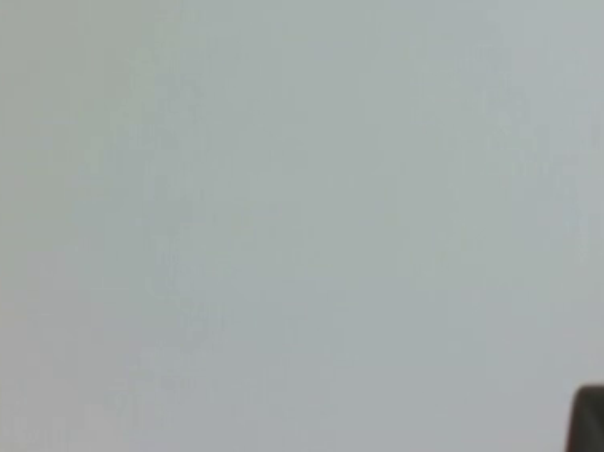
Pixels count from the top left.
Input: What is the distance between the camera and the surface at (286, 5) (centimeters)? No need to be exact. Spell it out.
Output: Forty-eight centimetres
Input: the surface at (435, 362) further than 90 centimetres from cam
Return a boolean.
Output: False
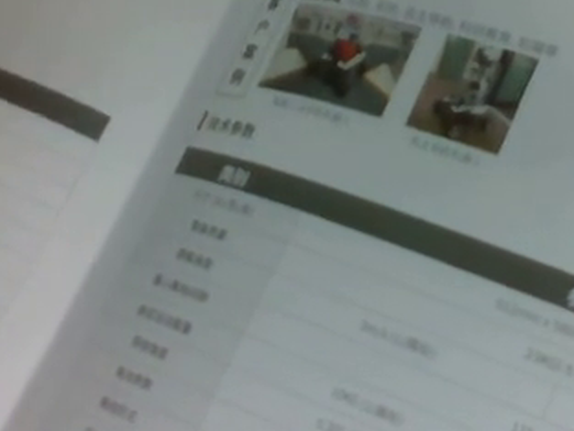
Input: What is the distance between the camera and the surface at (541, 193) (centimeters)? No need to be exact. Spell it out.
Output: Twenty-four centimetres
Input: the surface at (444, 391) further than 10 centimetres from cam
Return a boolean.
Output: True
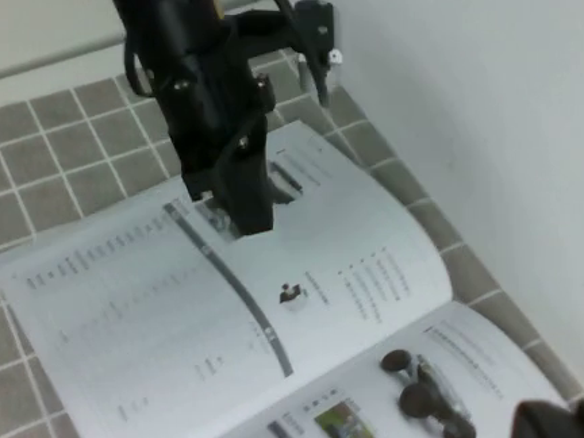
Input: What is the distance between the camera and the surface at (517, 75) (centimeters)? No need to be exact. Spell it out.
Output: Fifty-two centimetres
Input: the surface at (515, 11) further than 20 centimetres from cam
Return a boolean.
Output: True
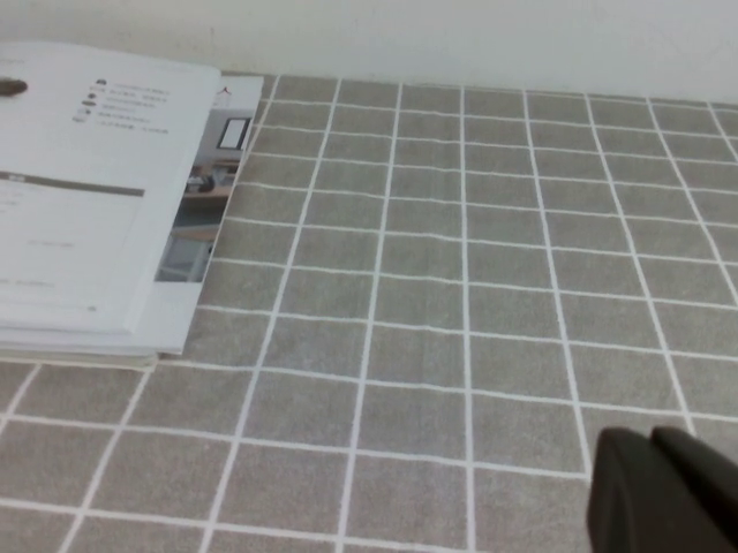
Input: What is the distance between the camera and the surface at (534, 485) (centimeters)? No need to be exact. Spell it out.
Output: Twenty-nine centimetres
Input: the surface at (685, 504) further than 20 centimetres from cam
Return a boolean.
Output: False
